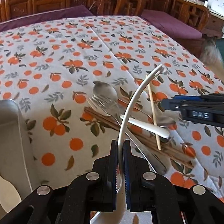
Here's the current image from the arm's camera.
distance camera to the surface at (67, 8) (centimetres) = 100.6
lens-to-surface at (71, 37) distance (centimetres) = 45.9
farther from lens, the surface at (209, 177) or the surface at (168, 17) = surface at (168, 17)
